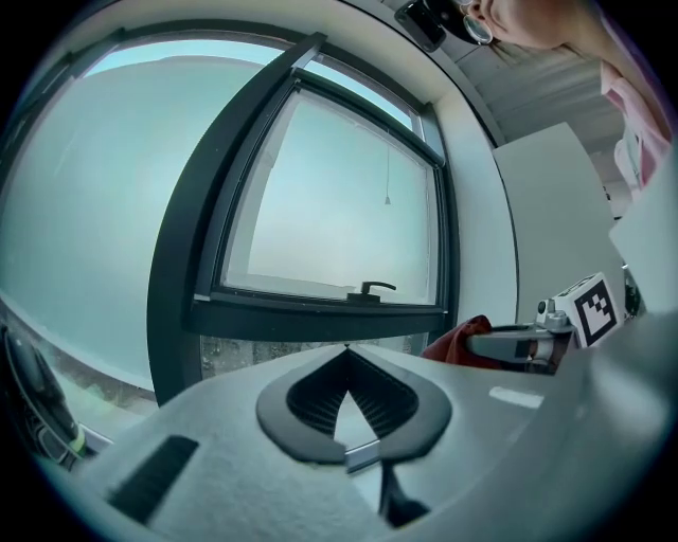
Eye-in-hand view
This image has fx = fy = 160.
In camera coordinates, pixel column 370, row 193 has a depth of 56 centimetres.
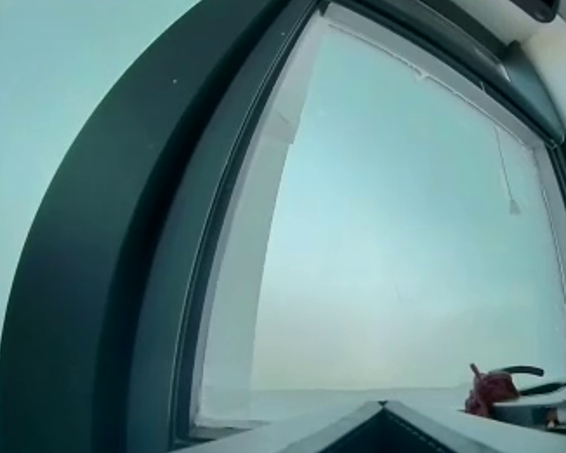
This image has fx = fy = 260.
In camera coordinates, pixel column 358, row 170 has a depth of 38 centimetres.
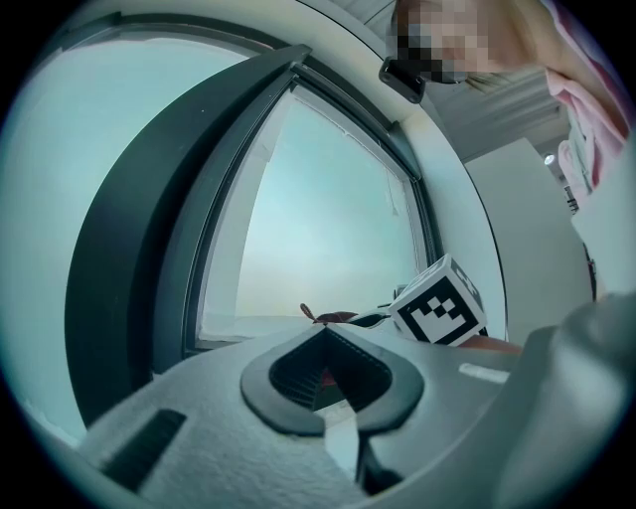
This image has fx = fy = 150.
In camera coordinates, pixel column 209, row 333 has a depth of 17 centimetres.
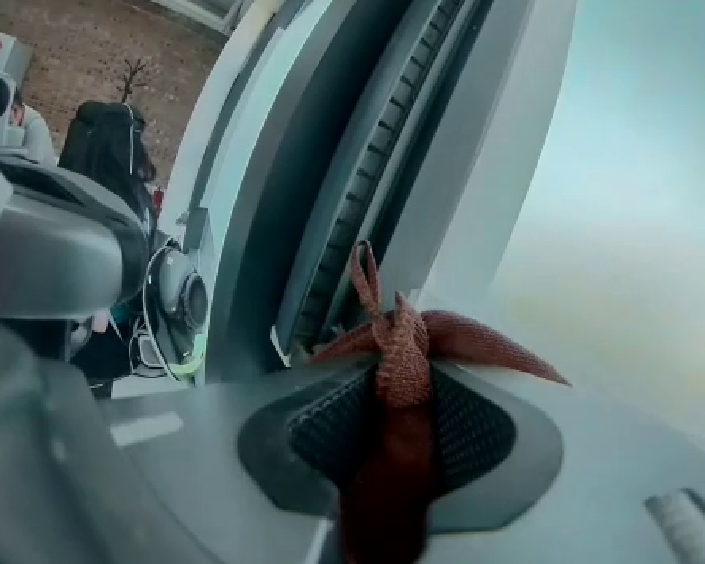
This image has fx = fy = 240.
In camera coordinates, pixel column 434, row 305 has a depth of 17 centimetres.
